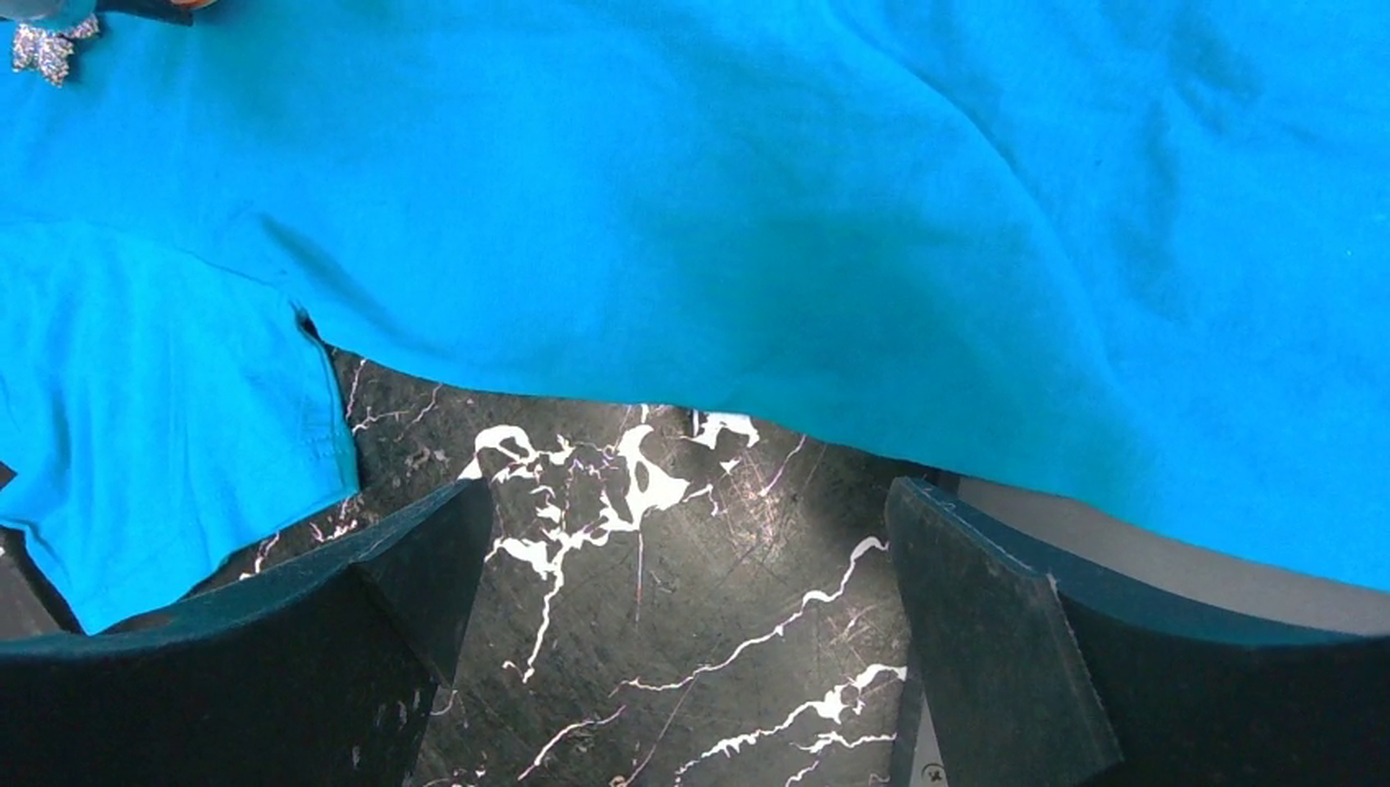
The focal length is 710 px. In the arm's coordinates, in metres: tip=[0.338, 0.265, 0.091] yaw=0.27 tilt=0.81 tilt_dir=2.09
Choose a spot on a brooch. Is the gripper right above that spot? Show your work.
Brooch: at (41, 50)
Where the gripper would land: (725, 436)
Gap right in the image ≈ -0.245 m
Gap up in the image ≈ 0.132 m
Image right, in the arm's axes = (cos(yaw), sin(yaw)) = (cos(0.27), sin(0.27)) = (0.964, 0.267)
Image up, in the arm's axes = (-sin(yaw), cos(yaw)) = (-0.267, 0.964)
Move = gap right × image right + gap up × image up = -0.245 × (0.964, 0.267) + 0.132 × (-0.267, 0.964) = (-0.271, 0.062) m
New position = tip + move = (0.338, 0.265) + (-0.271, 0.062) = (0.067, 0.327) m
Length of the move = √((-0.271)² + 0.062²) = 0.278 m
Lined up (within 0.02 m)? 0.278 ≥ 0.02, so no
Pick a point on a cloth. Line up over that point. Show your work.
Cloth: at (977, 236)
Where the gripper would land: (725, 436)
Gap right in the image ≈ 0.069 m
Gap up in the image ≈ 0.056 m
Image right, in the arm's axes = (cos(yaw), sin(yaw)) = (cos(0.27), sin(0.27)) = (0.964, 0.267)
Image up, in the arm's axes = (-sin(yaw), cos(yaw)) = (-0.267, 0.964)
Move = gap right × image right + gap up × image up = 0.069 × (0.964, 0.267) + 0.056 × (-0.267, 0.964) = (0.052, 0.072) m
New position = tip + move = (0.338, 0.265) + (0.052, 0.072) = (0.390, 0.337) m
Length of the move = √(0.052² + 0.072²) = 0.089 m
Already lined up (within 0.02 m)? 0.089 ≥ 0.02, so no
